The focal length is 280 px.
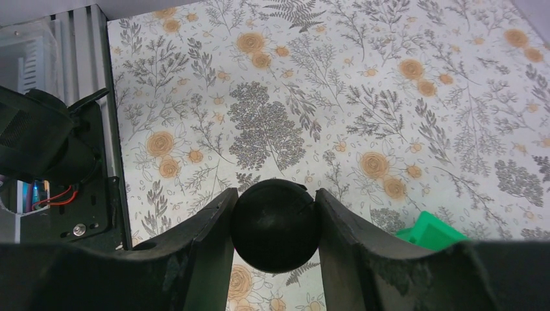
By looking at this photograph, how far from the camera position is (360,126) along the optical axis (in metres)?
0.410

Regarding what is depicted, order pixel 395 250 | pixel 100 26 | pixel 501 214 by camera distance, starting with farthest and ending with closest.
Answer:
pixel 100 26 > pixel 501 214 > pixel 395 250

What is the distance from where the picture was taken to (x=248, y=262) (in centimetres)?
12.2

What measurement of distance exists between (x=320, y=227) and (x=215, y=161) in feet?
0.944

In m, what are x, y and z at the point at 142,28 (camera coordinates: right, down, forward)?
(-0.231, -0.223, 0.475)

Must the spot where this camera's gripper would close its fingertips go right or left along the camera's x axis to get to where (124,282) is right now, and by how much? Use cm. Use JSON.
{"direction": "left", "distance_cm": 2.5}

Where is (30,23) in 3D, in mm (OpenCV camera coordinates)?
(-420, -231, 473)

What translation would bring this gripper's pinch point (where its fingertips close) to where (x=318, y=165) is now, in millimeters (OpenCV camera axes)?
(57, -9, 240)

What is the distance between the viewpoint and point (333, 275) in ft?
0.317

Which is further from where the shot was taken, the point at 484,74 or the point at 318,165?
the point at 484,74

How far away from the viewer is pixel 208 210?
105mm

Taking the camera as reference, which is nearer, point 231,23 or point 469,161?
point 469,161

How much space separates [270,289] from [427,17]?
0.510 meters

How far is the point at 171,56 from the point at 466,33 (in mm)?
498

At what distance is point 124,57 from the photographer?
45.3 cm

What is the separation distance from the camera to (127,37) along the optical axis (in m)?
0.467

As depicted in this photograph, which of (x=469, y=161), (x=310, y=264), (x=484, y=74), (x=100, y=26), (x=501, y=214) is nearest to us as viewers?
(x=310, y=264)

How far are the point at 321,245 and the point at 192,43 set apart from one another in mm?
440

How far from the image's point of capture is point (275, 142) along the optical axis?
40.1 cm

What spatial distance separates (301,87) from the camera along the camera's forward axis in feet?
1.423

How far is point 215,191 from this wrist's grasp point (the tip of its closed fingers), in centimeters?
24.2

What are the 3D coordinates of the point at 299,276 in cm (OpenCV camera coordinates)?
(2.6, 14.2, 33.8)

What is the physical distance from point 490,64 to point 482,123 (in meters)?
0.117

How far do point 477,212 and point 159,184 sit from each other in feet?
1.392

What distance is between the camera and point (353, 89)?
433 millimetres

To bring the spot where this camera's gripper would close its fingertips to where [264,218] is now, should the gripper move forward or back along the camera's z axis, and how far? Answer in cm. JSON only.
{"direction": "back", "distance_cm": 2.9}

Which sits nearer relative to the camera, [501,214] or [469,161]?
[501,214]
